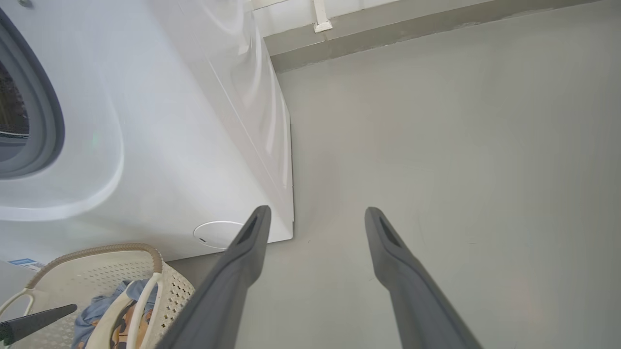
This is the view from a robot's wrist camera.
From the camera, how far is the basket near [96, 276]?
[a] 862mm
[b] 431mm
b

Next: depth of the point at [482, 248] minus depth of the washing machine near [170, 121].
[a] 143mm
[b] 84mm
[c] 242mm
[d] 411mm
a

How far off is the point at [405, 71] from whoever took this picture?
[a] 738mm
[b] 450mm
a

